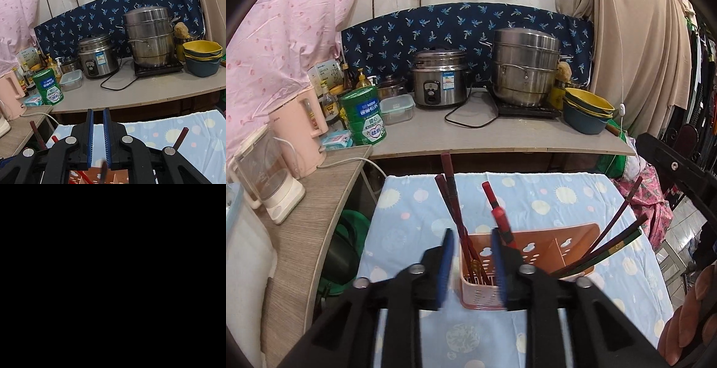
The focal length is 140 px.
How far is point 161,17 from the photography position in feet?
1.94

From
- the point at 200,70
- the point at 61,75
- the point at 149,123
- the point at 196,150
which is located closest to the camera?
the point at 196,150

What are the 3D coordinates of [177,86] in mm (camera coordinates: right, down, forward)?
(309, -19, 604)

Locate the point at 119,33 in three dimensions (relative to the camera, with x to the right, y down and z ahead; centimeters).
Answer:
(5.9, -44.8, 99.6)

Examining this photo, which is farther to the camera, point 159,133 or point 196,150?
point 159,133

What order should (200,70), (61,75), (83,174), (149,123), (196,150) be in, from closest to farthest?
(83,174) → (196,150) → (149,123) → (200,70) → (61,75)

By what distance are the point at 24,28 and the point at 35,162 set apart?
120.2 cm

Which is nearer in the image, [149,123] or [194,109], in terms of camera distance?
[149,123]

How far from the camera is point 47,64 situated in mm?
1027

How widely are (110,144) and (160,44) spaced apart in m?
0.68

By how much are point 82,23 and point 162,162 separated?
1108 mm

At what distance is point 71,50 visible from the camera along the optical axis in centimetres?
112.5

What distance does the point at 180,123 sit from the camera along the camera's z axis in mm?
439

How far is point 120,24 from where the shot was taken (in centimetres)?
95.4

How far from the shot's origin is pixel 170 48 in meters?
0.69

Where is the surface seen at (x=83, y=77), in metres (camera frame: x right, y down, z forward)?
(-0.218, -0.107, 0.986)

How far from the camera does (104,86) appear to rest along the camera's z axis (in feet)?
2.56

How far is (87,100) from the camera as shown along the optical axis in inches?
27.38

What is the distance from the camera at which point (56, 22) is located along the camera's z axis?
0.98 metres

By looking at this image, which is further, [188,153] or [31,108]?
[31,108]

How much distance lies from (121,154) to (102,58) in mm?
788

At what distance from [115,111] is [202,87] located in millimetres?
427

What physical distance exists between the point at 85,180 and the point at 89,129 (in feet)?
0.65
